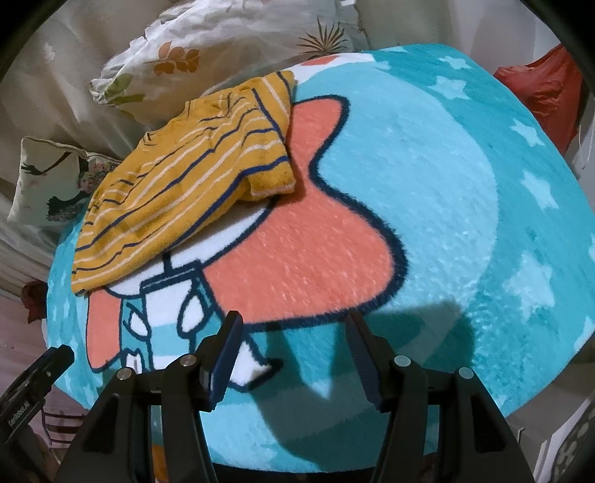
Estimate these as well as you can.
excess range of the spot at pixel (381, 90) relative to the spot at pixel (448, 332): 85 mm
farther of the spot at pixel (265, 265) and the spot at pixel (272, 366): the spot at pixel (265, 265)
the spot at pixel (139, 322)/the spot at pixel (130, 127) closer to camera: the spot at pixel (139, 322)
